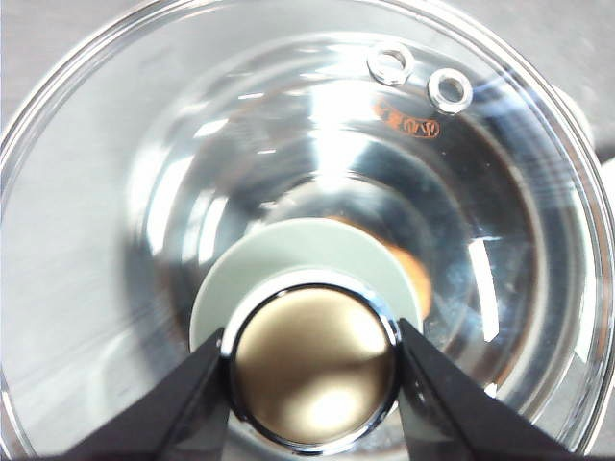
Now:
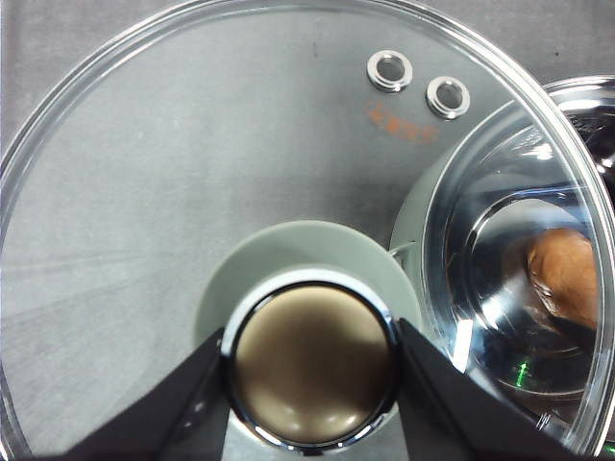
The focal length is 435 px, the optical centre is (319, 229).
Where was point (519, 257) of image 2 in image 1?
hidden
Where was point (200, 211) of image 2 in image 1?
out of view
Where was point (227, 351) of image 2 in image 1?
on the gripper
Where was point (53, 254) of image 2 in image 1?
out of view
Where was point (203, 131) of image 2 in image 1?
out of view
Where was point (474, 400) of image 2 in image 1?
on the gripper
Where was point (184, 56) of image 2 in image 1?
out of view
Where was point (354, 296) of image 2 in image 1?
moved
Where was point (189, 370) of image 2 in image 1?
on the gripper
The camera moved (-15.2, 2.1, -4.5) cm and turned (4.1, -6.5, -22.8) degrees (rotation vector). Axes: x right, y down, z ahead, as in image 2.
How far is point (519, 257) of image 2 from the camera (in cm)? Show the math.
In image 1: hidden, so can't triangulate
Depth by eye ~ 36.7 cm
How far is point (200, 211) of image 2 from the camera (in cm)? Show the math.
In image 1: out of view, so can't triangulate
Depth by eye ~ 42.0 cm
